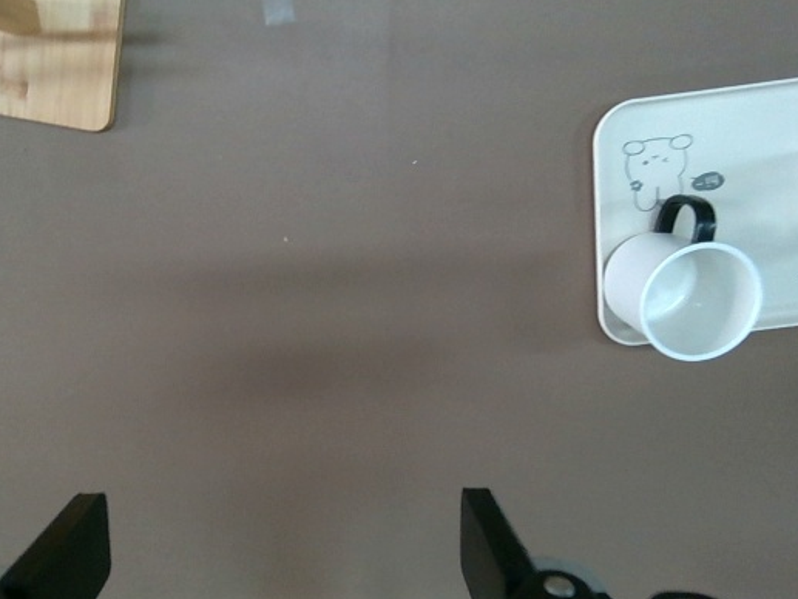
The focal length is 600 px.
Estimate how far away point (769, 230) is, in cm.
53.1
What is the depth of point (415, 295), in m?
0.545
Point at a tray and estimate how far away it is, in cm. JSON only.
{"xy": [733, 147], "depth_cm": 51.3}
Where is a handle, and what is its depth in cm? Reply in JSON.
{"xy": [672, 206], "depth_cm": 50.5}
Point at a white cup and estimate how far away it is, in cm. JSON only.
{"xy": [686, 294], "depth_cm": 54.5}
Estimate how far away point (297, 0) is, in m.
0.488
